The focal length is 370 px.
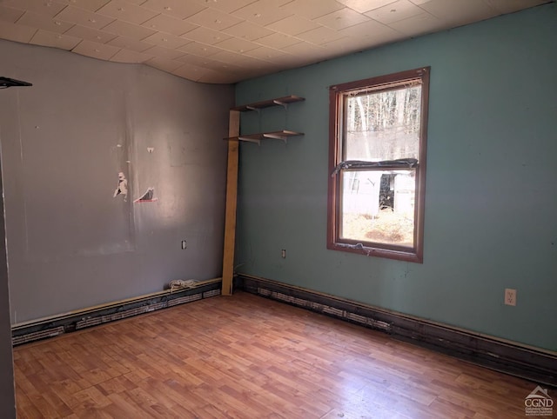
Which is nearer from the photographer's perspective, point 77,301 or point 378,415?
point 378,415

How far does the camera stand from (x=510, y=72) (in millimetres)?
2613

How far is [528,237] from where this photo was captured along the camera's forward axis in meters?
2.58

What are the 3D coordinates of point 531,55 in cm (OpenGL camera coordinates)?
(170, 104, -252)

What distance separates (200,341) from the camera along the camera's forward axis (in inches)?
125

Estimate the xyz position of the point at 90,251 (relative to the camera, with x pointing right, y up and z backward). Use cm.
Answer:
(-176, -39, -350)

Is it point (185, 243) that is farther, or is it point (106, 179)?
point (185, 243)

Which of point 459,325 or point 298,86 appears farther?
point 298,86

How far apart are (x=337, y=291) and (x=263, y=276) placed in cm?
105

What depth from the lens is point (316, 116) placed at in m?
3.78

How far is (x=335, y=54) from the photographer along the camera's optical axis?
3477 millimetres

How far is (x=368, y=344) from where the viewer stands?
10.2 feet

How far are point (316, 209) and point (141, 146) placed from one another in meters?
1.90

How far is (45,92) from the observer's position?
319 centimetres

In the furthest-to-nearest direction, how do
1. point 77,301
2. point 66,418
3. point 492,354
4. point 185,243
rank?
point 185,243, point 77,301, point 492,354, point 66,418

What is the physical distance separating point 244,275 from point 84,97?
8.45 ft

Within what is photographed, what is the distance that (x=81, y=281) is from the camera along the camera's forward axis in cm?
346

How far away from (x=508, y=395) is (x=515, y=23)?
2461 millimetres

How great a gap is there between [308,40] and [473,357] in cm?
282

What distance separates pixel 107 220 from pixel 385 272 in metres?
2.64

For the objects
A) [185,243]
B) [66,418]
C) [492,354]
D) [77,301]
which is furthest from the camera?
[185,243]

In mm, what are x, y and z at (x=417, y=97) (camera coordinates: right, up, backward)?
(1157, 932, -3121)

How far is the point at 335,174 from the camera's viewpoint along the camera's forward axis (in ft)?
11.9
